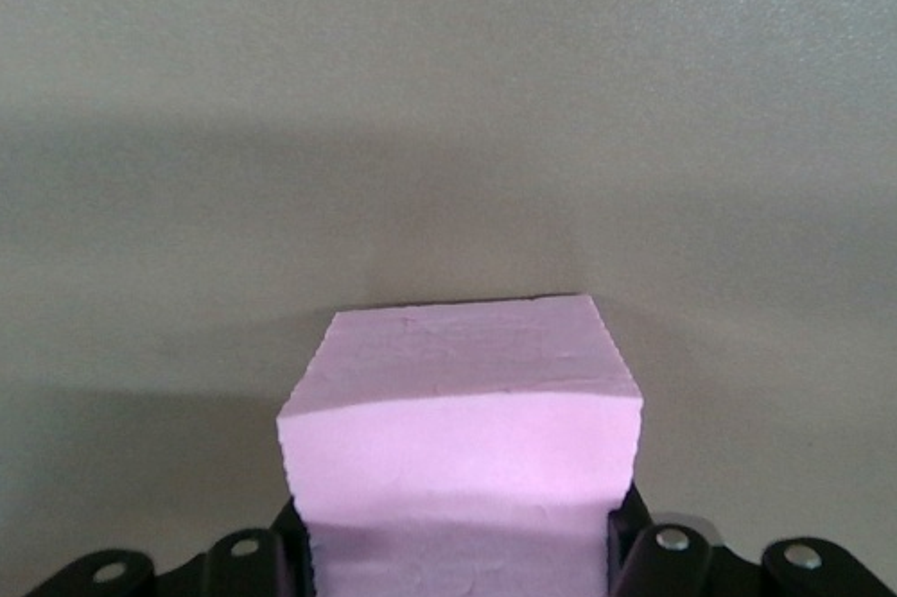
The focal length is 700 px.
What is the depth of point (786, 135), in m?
0.17
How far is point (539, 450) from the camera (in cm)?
11.7
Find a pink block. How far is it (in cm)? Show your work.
Position in the image: (460, 438)
Endpoints: (287, 472), (632, 472)
Size in pixels = 632 - 287 = 345 px
Real size ≈ 5.8 cm
Depth = focal length · real size / size in pixels = 700 · 5.8 / 345 = 11.8 cm
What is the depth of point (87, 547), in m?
0.19
